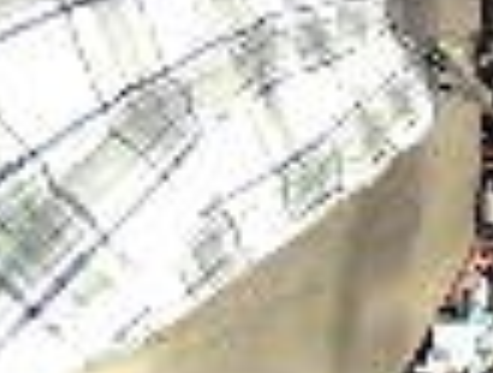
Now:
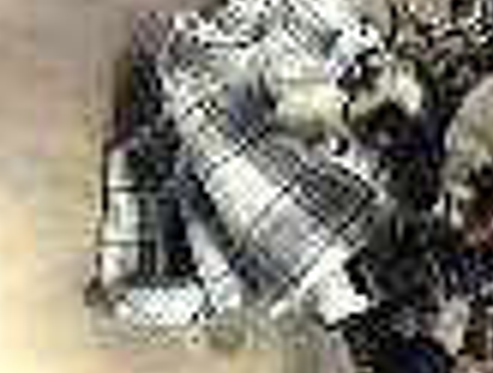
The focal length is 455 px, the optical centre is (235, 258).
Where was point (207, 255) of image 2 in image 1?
moved
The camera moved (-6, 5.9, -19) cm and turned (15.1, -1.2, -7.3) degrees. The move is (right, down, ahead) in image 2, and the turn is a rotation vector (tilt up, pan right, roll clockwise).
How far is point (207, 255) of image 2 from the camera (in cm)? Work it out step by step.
Same point in image 1: it moved, so can't triangulate
Depth ≈ 24.7 cm
